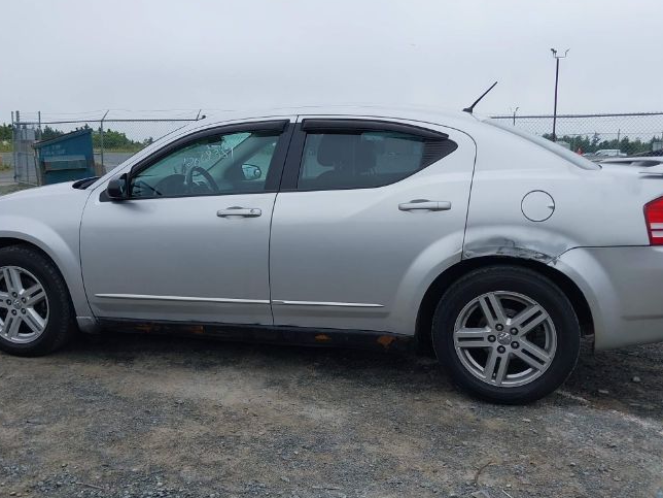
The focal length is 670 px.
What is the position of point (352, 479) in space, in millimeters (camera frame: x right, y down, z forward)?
(89, 980, 2870)

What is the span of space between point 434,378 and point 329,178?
1.36 meters

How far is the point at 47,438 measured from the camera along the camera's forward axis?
319 cm

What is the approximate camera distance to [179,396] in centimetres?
375

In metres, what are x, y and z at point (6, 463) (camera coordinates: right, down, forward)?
(-1.44, 0.95, 2.94)

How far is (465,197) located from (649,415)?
1.49 m

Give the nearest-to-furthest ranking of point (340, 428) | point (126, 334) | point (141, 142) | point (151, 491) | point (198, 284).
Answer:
point (151, 491)
point (340, 428)
point (198, 284)
point (126, 334)
point (141, 142)

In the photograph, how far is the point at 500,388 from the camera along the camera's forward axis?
3.64 metres

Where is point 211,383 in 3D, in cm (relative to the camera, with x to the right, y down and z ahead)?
(-71, 79, 397)

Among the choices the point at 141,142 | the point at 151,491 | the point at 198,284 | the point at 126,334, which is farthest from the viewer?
the point at 141,142

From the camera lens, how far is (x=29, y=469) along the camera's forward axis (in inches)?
114

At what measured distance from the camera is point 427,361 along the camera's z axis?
14.5 feet

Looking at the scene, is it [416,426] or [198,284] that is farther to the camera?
[198,284]

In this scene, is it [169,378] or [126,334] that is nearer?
[169,378]

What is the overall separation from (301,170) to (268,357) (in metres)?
1.29

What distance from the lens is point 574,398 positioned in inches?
150

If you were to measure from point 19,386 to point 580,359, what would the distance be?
3.54m

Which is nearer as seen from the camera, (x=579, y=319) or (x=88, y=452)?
(x=88, y=452)

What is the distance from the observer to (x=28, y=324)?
433 centimetres

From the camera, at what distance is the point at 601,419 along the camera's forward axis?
354cm

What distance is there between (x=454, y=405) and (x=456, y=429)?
0.31 meters

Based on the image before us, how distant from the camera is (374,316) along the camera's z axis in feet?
12.5

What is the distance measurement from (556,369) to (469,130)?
1.38 meters
